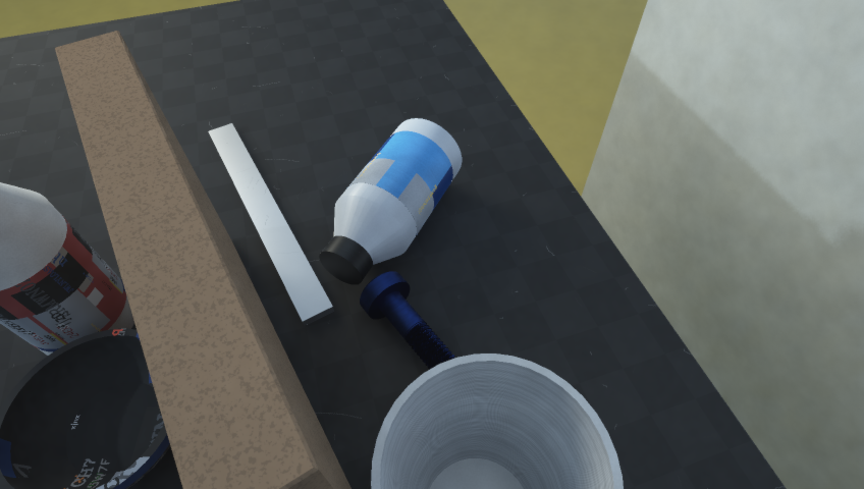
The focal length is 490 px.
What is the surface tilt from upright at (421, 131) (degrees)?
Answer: 87 degrees
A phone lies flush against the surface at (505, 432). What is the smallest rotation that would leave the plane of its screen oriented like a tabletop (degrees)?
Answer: 82 degrees
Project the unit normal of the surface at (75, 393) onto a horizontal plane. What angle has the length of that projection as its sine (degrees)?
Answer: 39 degrees
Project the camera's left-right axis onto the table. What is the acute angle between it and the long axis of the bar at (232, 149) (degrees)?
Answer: 59 degrees
